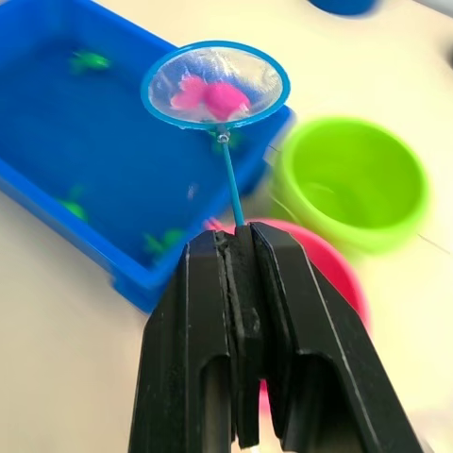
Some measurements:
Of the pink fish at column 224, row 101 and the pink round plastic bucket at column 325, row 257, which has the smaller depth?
pink fish
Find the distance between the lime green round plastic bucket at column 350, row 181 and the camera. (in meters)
0.345
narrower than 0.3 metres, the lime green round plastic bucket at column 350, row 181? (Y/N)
Y
